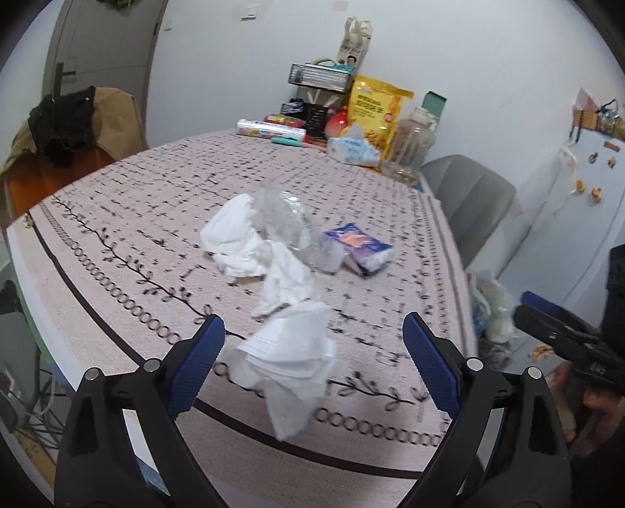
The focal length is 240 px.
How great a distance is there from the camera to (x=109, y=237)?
0.203 m

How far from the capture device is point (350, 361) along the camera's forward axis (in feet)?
0.579

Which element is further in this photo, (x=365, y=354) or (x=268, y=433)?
(x=365, y=354)

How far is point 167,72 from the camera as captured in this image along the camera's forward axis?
3.534ft

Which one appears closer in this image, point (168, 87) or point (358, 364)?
point (358, 364)

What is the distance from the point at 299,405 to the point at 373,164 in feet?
2.174

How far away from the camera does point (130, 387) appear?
0.050 meters

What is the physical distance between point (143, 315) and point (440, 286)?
1.112ft

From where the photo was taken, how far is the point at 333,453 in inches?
4.49

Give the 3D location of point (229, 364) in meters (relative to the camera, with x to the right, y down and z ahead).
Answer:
(-0.059, 0.081, 0.151)

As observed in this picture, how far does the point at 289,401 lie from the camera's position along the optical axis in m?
0.131

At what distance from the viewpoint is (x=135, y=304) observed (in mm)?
159

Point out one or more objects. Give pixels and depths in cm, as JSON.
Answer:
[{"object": "tabletop", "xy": [117, 203], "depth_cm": 25.2}, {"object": "crumpled tissue", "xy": [291, 364], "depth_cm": 13.4}]

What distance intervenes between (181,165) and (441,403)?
0.485 meters

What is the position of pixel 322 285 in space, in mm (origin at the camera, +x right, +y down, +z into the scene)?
(10, 35, 238)

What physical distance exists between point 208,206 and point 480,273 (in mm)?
1295

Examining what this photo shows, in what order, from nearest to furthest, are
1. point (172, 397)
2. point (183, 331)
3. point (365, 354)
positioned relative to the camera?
point (172, 397) < point (183, 331) < point (365, 354)

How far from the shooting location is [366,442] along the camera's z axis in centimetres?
12.4
